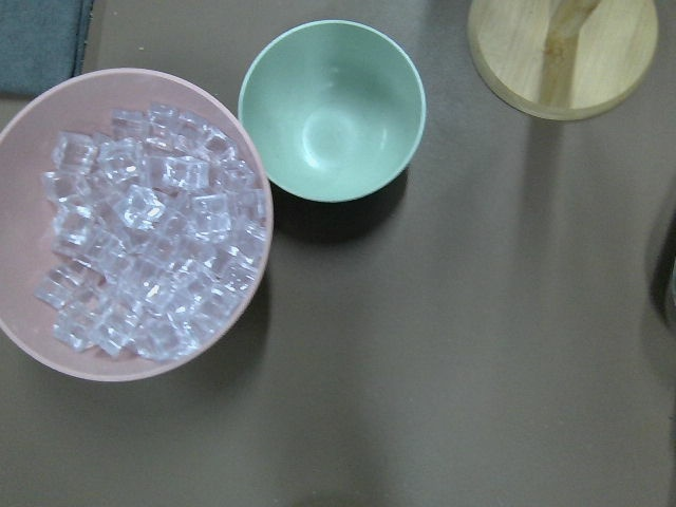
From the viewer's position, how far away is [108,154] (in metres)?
0.350

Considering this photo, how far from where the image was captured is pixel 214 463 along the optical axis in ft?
1.248

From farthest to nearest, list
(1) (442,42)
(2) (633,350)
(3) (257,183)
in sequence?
(1) (442,42) → (2) (633,350) → (3) (257,183)

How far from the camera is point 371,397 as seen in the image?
37.8 centimetres

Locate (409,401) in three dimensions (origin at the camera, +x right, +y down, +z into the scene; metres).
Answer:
(0.054, 0.116, 0.376)

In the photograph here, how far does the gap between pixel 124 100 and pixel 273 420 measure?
26.0 cm

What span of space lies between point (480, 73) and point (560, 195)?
0.393 feet

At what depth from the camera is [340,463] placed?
37.4cm

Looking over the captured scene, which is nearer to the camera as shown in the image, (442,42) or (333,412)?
(333,412)

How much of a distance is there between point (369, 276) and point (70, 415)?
266 mm

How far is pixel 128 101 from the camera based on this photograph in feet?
1.126

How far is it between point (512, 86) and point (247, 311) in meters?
0.279

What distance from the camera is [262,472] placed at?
1.238 ft

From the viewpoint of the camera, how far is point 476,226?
1.274ft

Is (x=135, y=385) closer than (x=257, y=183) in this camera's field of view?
No

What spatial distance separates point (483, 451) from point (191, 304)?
0.242 m

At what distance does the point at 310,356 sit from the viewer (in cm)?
38.5

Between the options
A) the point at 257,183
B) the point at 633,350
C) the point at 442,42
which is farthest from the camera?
the point at 442,42

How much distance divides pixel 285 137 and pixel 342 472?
265mm

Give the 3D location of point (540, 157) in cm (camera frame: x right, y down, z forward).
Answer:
(16.1, -7.5, 39.1)

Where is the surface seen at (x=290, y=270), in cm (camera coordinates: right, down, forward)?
(-3.9, 1.5, 39.3)

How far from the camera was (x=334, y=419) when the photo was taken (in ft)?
1.241
